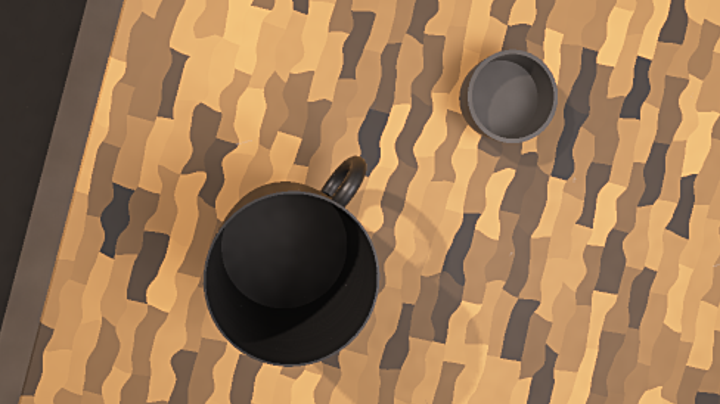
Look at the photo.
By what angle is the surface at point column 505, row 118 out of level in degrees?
about 0°
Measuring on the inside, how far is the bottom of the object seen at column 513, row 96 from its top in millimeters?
about 21 millimeters
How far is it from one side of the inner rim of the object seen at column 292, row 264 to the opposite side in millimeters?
about 94 millimeters
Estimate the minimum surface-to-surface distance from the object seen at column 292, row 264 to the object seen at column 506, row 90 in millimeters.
about 89 millimeters
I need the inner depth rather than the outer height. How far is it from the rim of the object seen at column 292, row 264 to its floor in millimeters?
about 105 millimeters
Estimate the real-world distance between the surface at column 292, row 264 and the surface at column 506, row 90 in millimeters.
about 200 millimeters
